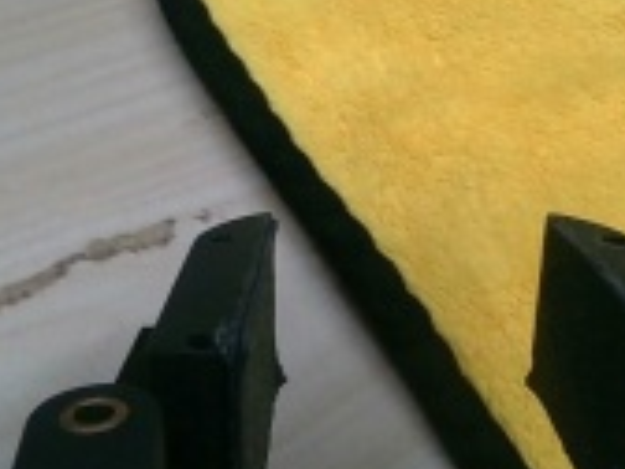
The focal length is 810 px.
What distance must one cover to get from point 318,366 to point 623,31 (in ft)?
0.371

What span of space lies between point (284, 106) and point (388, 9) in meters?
0.039

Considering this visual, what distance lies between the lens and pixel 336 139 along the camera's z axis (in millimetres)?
170

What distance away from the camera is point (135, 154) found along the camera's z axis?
16.4 cm

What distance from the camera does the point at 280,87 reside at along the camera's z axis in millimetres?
176

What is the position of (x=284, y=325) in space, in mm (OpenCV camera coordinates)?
(-5, 17, 148)

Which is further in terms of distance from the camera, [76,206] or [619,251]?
[76,206]

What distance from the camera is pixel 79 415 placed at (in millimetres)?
72

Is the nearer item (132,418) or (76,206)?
(132,418)

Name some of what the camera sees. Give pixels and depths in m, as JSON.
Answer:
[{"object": "black hem", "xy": [370, 277], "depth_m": 0.155}]

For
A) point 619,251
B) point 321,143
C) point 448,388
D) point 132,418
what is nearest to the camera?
point 132,418

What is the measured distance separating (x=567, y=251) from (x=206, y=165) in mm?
88

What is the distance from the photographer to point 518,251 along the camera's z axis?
0.160 m

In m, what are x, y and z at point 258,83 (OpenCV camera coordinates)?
(-0.012, -0.033, 0.175)

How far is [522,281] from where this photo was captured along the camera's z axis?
157 mm

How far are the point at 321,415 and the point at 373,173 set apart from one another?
0.171ft

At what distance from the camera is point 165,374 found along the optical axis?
2.92 inches

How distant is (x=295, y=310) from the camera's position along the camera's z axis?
151 millimetres
